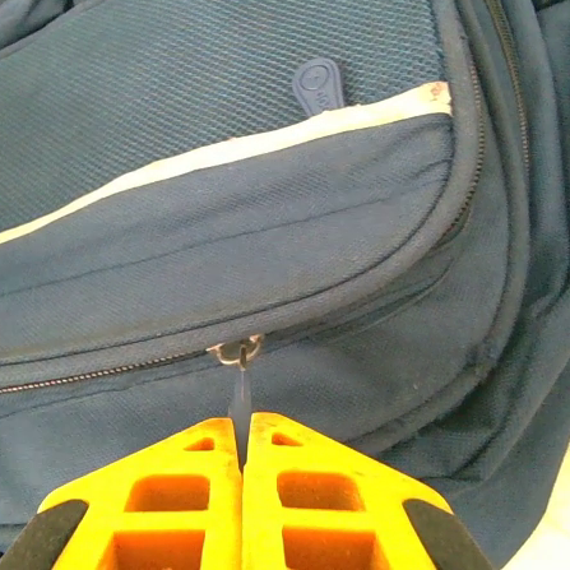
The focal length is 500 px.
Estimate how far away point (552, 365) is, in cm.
15.1
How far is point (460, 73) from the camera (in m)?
0.129
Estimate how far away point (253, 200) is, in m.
0.138
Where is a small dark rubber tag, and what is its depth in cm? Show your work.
Position in the image: (319, 86)
Opposite edges: (294, 93), (339, 79)
Size in pixels = sqrt((339 - 294)^2 + (93 - 79)^2) = 47 px
Real size ≈ 1.3 cm
Depth = focal length * real size / size in pixels = 500 * 1.3 / 47 = 13.8 cm
